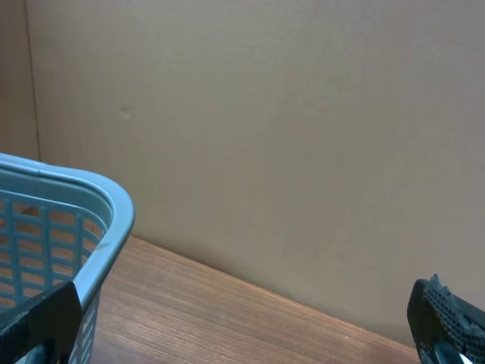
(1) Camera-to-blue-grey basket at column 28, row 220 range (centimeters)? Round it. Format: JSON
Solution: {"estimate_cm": 33}
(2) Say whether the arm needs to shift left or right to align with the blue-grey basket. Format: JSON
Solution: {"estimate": "left"}
